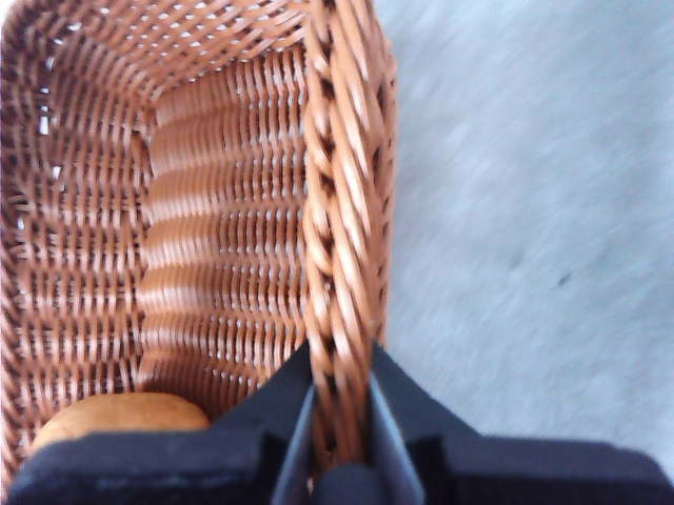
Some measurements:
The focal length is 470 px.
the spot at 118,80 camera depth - 231 millimeters
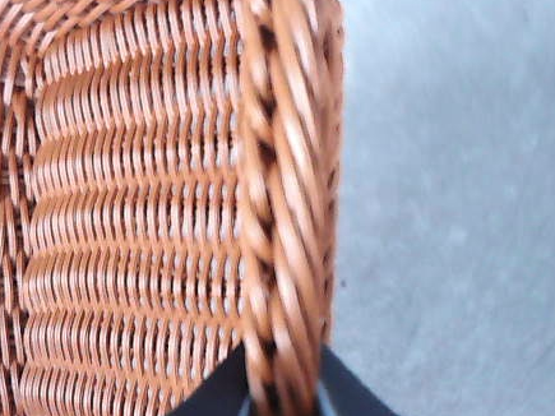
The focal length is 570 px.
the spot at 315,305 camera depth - 96 millimeters
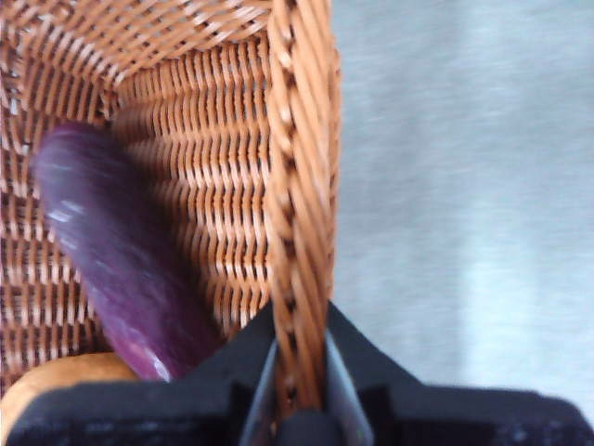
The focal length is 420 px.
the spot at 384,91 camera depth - 189 millimeters
